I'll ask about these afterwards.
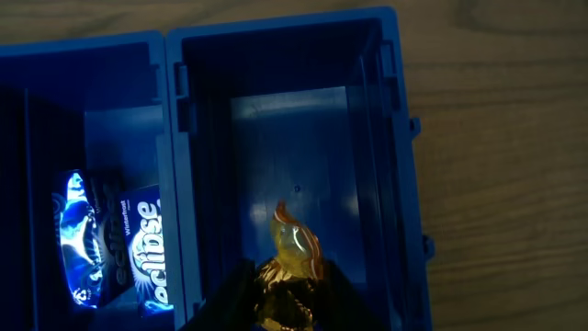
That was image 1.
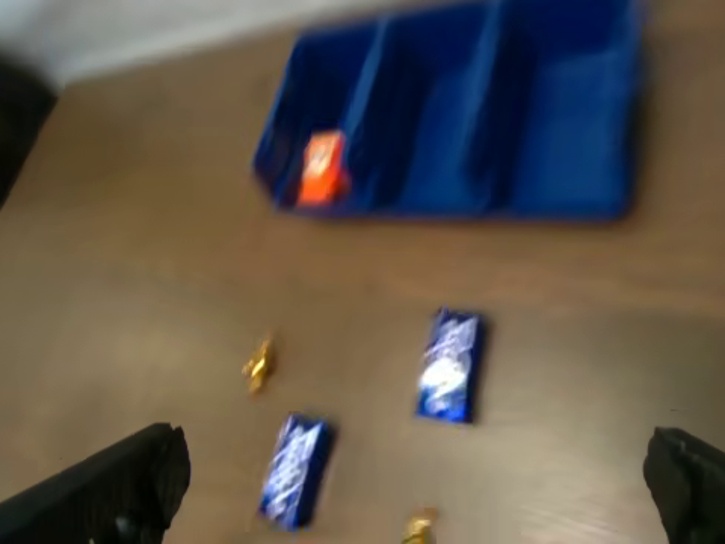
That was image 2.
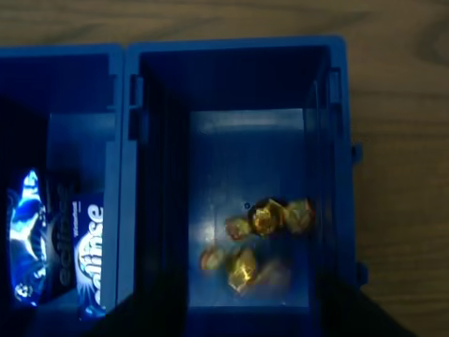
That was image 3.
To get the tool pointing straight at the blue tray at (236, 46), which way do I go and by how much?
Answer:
Left 0.4 inches, up 2.3 inches
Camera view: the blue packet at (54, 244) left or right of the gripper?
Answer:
Left
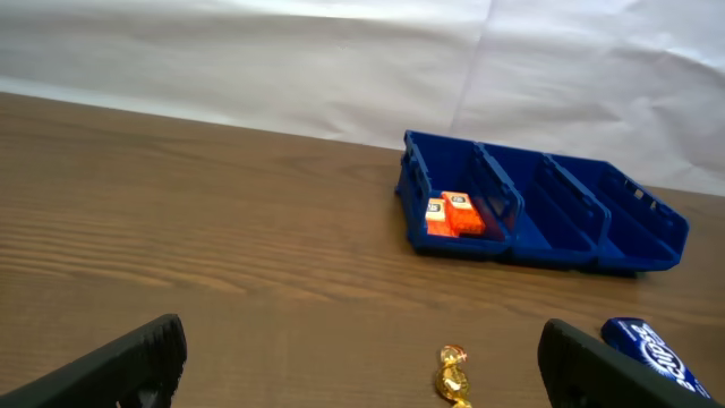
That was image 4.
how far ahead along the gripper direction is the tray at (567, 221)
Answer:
Approx. 12.4 inches
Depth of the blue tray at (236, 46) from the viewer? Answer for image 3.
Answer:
Approx. 5.4 inches
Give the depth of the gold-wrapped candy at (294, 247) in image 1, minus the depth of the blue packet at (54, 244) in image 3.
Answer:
-3.8 inches
